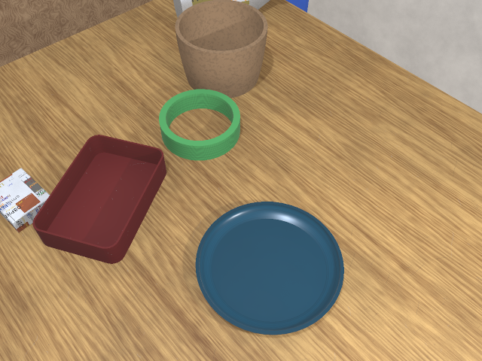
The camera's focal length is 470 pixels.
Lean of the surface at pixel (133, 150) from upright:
0°
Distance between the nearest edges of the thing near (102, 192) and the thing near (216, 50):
11.6 cm
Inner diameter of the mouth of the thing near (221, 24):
9.9 cm
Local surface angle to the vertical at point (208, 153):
0°
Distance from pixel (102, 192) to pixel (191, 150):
10.4 cm
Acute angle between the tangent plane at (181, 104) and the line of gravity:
0°
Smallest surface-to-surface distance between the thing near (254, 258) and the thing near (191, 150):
7.8 cm
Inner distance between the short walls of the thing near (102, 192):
12.2 cm
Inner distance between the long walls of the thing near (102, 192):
8.2 cm
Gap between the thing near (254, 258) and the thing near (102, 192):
6.6 cm
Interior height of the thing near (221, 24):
6.6 cm
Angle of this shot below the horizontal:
52°
